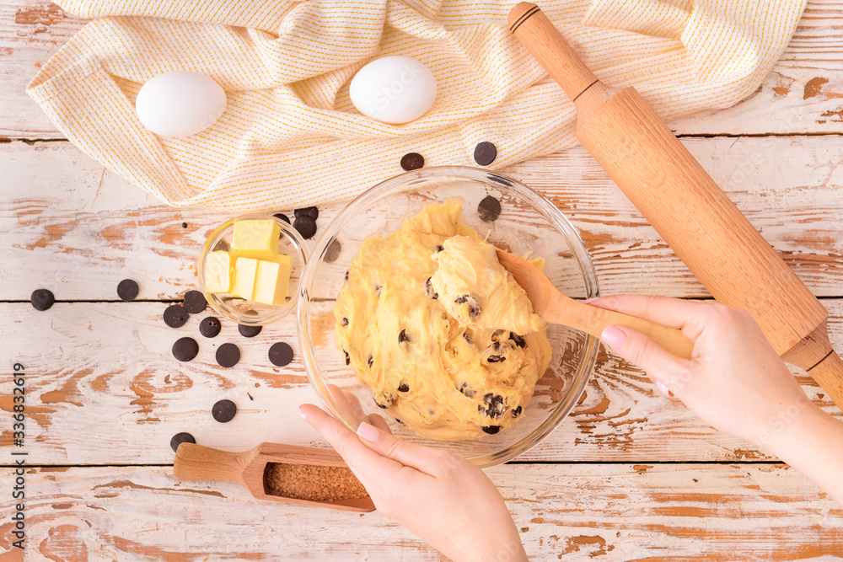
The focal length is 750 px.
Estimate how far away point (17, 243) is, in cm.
53.3
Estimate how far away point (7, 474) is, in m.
0.53
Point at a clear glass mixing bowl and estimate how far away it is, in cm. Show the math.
Position in the image: (507, 234)
Edge pixels: (308, 262), (596, 340)
Size in the image = sqrt((596 - 308)^2 + (340 - 262)^2) = 298 px
True size ≈ 19.8 cm
Distance from the camera = focal length * true size / size in the image = 750 * 19.8 / 298 = 49.8 cm
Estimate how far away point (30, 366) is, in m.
0.53
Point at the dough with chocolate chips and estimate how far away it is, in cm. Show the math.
Position in the image: (440, 329)
Edge pixels: (388, 234), (497, 431)
Size in the image = sqrt((497 - 388)^2 + (431 - 234)^2) = 225 px
True size ≈ 13.7 cm
Distance from the camera = focal length * true size / size in the image = 750 * 13.7 / 225 = 45.7 cm
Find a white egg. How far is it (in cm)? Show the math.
Position in the image: (179, 104)
Edge pixels: (135, 108), (225, 99)
Size in the image = sqrt((225 - 135)^2 + (108 - 99)^2) = 90 px
True size ≈ 6.0 cm
Distance from the camera = focal length * true size / size in the image = 750 * 6.0 / 90 = 50.0 cm
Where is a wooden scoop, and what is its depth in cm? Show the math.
Position in the image: (257, 467)
Edge pixels: (176, 457), (373, 502)
Size in the image = sqrt((373 - 176)^2 + (502 - 457)^2) = 202 px
True size ≈ 13.6 cm
Distance from the camera = focal length * true size / size in the image = 750 * 13.6 / 202 = 50.5 cm
